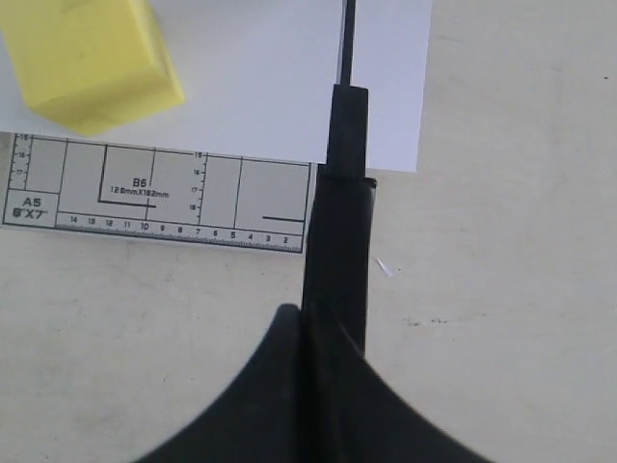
1. Which way should the yellow cube seen at (94, 71) slide to get farther from the centre of the photo, right or left?
left
2. If the image were rotated by two quarter turns, would the yellow cube seen at (94, 71) sit on the right or left?
right
